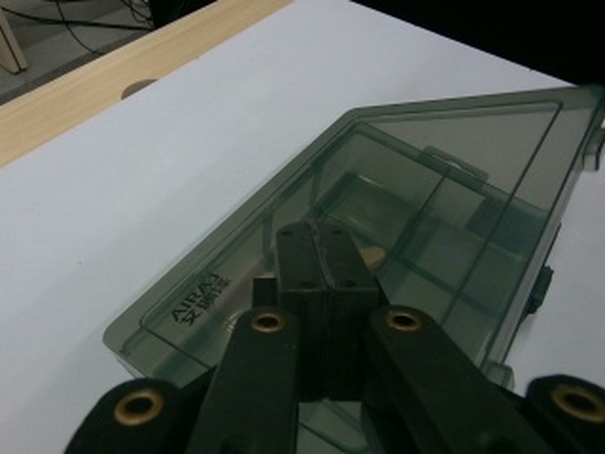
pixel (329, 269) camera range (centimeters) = 8.9
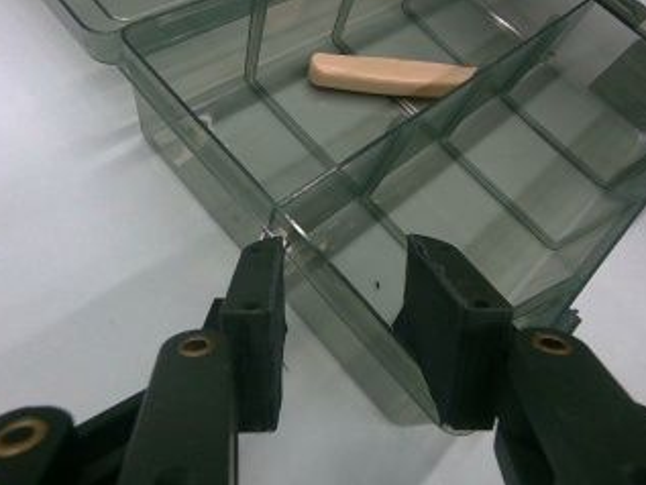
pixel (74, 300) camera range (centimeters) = 12.1
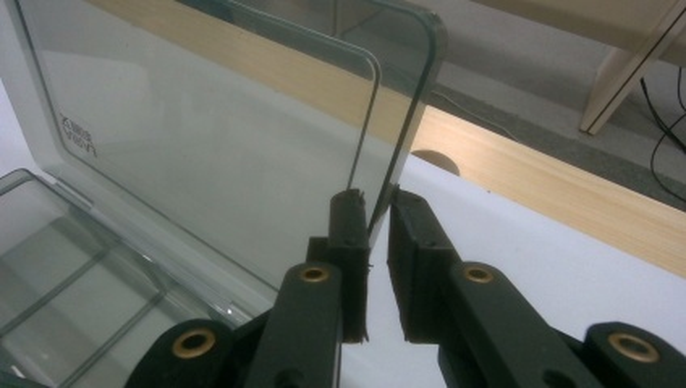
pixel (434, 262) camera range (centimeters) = 7.4
